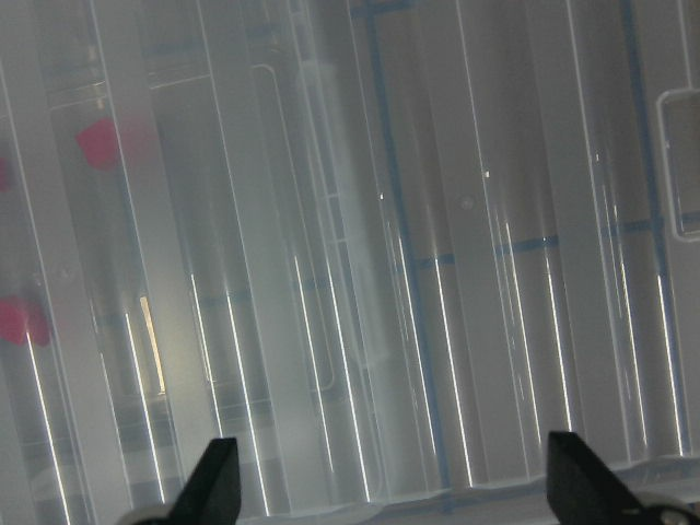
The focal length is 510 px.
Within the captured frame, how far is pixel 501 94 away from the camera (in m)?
0.472

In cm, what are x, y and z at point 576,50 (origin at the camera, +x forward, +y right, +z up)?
(47.0, 20.8, 19.6)

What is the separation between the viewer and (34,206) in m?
0.473

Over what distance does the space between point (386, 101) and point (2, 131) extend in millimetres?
356

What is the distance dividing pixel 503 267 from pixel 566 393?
138 millimetres

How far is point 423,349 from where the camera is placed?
48.9 centimetres

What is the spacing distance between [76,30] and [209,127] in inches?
5.88

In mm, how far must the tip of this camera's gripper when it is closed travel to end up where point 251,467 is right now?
379

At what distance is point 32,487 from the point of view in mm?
493

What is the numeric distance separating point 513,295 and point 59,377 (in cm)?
44.1

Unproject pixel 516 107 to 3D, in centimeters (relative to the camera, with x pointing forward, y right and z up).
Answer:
(47.4, 15.3, 14.4)

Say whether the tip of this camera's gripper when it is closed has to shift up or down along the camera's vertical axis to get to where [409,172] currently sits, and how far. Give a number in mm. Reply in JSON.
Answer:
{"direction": "up", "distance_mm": 142}

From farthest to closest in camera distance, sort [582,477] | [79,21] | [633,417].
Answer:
1. [633,417]
2. [79,21]
3. [582,477]

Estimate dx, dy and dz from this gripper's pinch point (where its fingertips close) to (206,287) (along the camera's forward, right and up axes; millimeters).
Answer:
(319, -149, 35)

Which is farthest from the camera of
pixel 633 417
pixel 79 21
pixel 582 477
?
pixel 633 417

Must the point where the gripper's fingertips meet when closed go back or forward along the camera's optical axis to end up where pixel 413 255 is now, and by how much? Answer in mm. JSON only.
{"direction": "forward", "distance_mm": 322}

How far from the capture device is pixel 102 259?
47.7 cm

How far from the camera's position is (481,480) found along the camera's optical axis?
0.499m

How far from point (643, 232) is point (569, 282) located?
0.085m

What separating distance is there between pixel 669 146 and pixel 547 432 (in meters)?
0.297

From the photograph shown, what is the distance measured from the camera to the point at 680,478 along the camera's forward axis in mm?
500

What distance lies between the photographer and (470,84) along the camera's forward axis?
0.472 m

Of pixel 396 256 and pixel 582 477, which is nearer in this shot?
pixel 582 477

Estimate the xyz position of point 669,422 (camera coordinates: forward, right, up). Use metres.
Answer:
(0.497, 0.312, -0.157)

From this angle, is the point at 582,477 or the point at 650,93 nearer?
the point at 582,477

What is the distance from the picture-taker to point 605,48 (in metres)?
0.470
